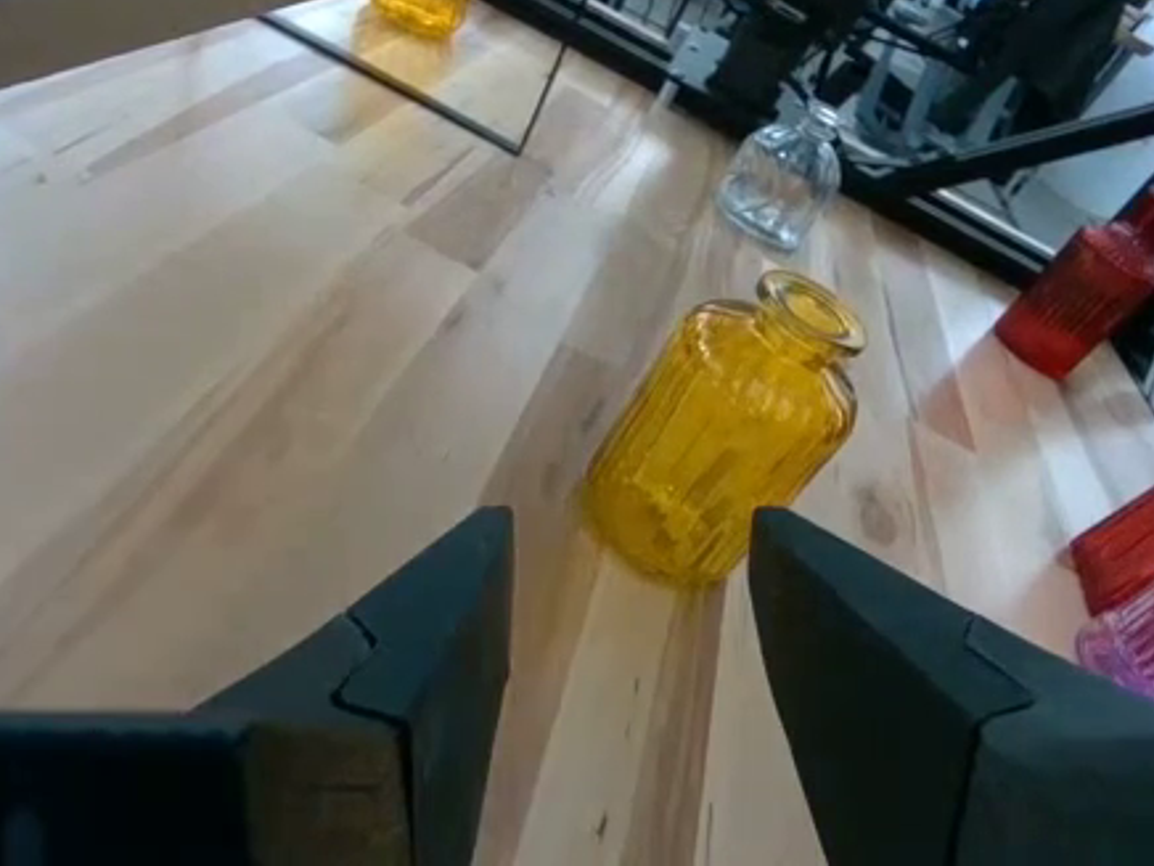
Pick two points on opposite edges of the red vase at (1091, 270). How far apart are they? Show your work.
Actual size: about 5.6 cm
Opposite edges: (1067, 246), (1131, 309)
Size in the image = sqrt((1131 - 1067)^2 + (309 - 246)^2) = 90 px
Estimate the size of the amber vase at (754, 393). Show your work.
Actual size: about 10.3 cm
Opposite edges: (641, 568), (822, 290)
Size in the image = sqrt((822 - 641)^2 + (568 - 290)^2) = 332 px
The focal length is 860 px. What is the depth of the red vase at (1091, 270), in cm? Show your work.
Distance from the camera = focal length * actual size / size in the image = 860 * 5.6 / 90 = 53.5 cm
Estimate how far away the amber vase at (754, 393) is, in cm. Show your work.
Distance from the camera = focal length * actual size / size in the image = 860 * 10.3 / 332 = 26.7 cm
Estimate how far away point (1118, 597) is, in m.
0.36
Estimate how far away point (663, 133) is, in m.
0.62
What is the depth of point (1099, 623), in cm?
34.7
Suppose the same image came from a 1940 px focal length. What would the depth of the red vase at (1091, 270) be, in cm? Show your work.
Distance from the camera = focal length * actual size / size in the image = 1940 * 5.6 / 90 = 120.7 cm
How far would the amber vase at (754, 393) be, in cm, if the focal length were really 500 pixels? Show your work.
Distance from the camera = focal length * actual size / size in the image = 500 * 10.3 / 332 = 15.5 cm
